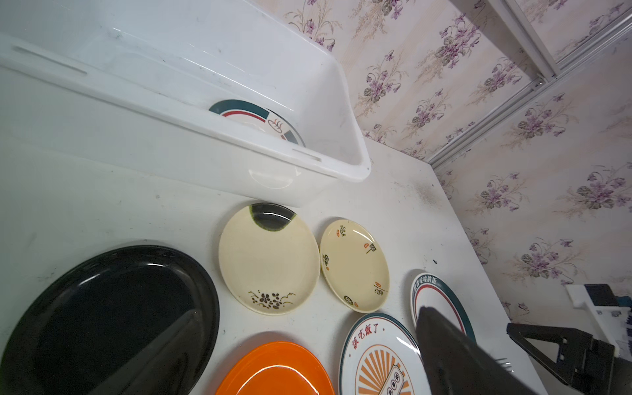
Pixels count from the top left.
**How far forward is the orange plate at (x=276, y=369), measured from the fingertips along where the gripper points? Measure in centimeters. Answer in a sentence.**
Moving straight along its axis, the tool tip reaches the level of the orange plate at (x=276, y=369) after 8.1 cm.

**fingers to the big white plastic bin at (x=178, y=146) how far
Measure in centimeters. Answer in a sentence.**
The gap between the jaw tips and the big white plastic bin at (x=178, y=146) is about 23.0 cm.

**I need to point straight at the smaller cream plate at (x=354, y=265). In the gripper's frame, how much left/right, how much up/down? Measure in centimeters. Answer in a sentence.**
Aligning the claw with the smaller cream plate at (x=354, y=265) in the tool frame takes 8.0 cm to the right and 19.8 cm down.

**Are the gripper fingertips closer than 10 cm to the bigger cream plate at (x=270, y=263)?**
nope

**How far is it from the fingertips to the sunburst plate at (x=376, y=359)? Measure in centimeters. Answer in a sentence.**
The Euclidean distance from the gripper fingertips to the sunburst plate at (x=376, y=359) is 30.7 cm.

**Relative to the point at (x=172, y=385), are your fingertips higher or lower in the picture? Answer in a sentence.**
In the picture, the fingertips appear higher than the point at (x=172, y=385).

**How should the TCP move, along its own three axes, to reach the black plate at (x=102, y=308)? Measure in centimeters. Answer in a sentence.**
The TCP reaches the black plate at (x=102, y=308) after a tool-frame translation of 19.3 cm to the left, 9.3 cm down and 8.1 cm forward.

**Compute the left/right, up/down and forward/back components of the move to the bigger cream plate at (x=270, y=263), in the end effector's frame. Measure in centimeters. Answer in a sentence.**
The TCP reaches the bigger cream plate at (x=270, y=263) after a tool-frame translation of 5.6 cm to the left, 13.8 cm down and 18.3 cm forward.

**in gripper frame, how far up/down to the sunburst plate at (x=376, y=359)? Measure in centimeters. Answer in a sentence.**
The up/down offset of the sunburst plate at (x=376, y=359) from the tool axis, in the gripper's frame, is 26.1 cm down.

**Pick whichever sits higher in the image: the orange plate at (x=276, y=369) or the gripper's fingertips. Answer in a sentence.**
In the image, the gripper's fingertips appear higher than the orange plate at (x=276, y=369).

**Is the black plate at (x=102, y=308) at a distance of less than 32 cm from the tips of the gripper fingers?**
yep

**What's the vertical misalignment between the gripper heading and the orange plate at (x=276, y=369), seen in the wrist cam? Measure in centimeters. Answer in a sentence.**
In tool coordinates, the vertical delta from the gripper's pointing axis to the orange plate at (x=276, y=369) is 19.2 cm down.

